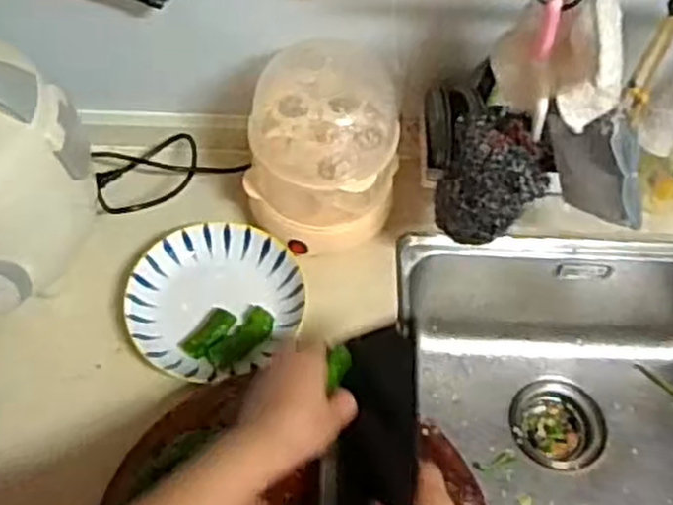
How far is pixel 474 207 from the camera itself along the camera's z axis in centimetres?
65.4

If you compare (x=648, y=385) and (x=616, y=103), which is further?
(x=648, y=385)

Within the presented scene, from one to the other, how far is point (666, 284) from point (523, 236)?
0.794 ft

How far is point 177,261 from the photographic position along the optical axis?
78.1 cm

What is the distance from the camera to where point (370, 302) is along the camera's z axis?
78.4 cm

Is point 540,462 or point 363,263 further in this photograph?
point 540,462

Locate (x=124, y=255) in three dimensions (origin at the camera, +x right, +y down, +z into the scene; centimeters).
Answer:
(-21.0, 0.3, 76.4)

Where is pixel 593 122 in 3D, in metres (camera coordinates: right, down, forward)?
(0.211, -0.106, 0.650)

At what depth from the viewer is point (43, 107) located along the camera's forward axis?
0.648 meters

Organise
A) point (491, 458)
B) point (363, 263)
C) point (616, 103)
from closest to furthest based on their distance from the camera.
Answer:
point (616, 103) < point (363, 263) < point (491, 458)

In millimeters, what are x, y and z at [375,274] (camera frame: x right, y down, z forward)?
(40, 23, 806)

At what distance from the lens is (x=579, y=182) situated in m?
0.716

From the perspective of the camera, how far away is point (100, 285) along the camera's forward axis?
75.5 cm

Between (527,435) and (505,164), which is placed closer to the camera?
(505,164)

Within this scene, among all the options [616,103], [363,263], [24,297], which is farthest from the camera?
[363,263]

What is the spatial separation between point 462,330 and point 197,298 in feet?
1.186

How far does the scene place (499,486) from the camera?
0.895 meters

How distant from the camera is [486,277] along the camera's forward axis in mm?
937

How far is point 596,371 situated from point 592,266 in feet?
0.529

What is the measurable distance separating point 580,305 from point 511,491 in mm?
234

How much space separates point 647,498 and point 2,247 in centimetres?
75.2

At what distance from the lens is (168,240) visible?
30.73 inches

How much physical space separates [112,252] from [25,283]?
0.096 metres
